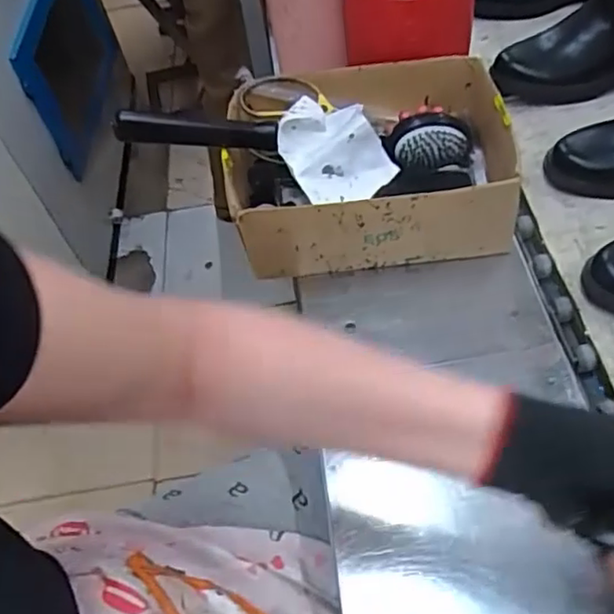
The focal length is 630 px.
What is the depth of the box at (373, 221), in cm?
65.3
